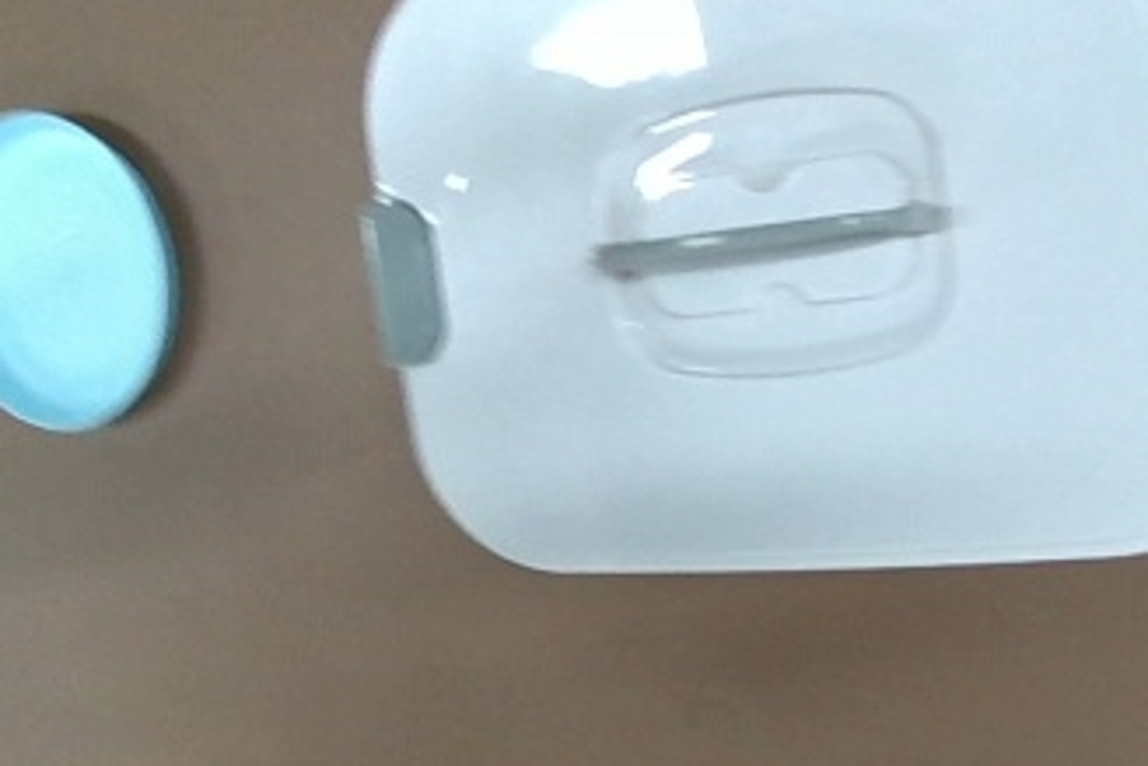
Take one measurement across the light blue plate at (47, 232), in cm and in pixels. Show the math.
Real size ≈ 18.8 cm
Opposite edges: (52, 113), (52, 428)
Apparent size = 428 − 113 = 315 px
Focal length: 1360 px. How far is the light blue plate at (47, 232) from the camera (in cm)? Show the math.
Distance = focal length × real size ÷ apparent size = 1360 × 18.8 ÷ 315 = 81.2 cm
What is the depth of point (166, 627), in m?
0.83
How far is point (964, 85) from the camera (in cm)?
44.4
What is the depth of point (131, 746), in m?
0.86
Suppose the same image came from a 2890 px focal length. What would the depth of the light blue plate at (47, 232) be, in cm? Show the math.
Distance = focal length × real size ÷ apparent size = 2890 × 18.8 ÷ 315 = 172.5 cm
